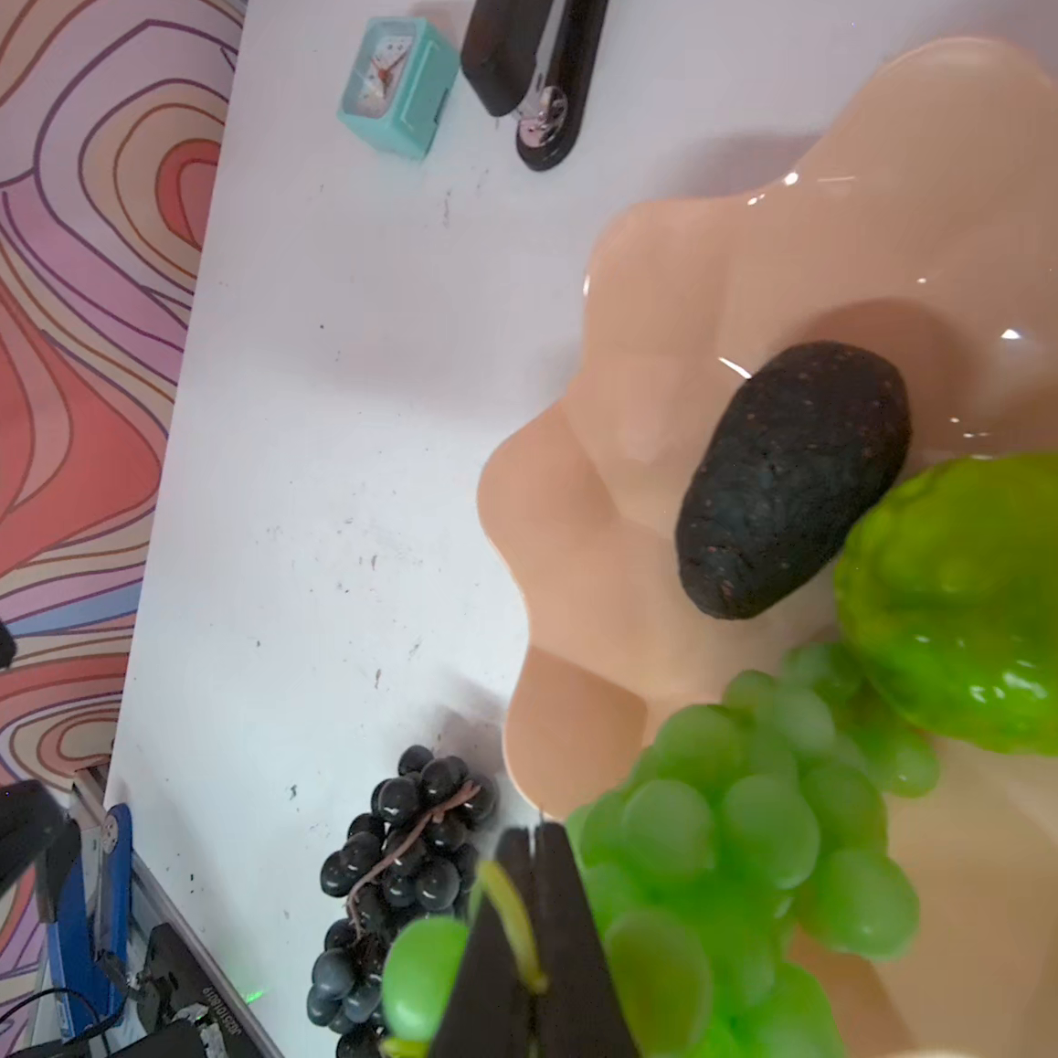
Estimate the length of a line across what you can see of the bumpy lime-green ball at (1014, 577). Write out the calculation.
Physical size ~ 6.7 cm
Endpoints: (1008, 754), (1019, 454)
Size in the image = sqrt((1019 - 1008)**2 + (754 - 454)**2) = 300 px
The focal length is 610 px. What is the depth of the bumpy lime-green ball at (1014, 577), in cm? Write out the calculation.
Depth = focal length * physical size / size in the image = 610 * 6.7 / 300 = 13.6 cm
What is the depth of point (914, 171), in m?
0.177
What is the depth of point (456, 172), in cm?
35.9
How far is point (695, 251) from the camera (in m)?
0.211
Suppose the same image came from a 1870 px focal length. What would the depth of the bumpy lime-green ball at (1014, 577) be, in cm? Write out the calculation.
Depth = focal length * physical size / size in the image = 1870 * 6.7 / 300 = 41.8 cm
